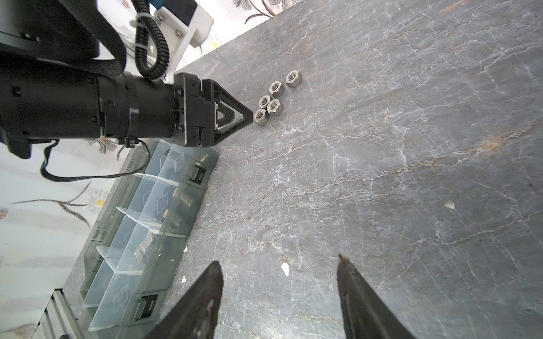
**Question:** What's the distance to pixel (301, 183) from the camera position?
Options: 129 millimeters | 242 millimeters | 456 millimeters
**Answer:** 242 millimeters

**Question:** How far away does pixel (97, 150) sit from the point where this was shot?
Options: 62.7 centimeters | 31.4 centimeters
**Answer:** 62.7 centimeters

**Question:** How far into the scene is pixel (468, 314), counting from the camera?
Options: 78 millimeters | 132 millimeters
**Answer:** 132 millimeters

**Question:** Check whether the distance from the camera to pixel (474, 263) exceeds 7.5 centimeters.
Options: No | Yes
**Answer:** Yes

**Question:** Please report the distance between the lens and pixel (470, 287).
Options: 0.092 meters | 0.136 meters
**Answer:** 0.136 meters

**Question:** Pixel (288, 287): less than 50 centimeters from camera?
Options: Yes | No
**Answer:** Yes

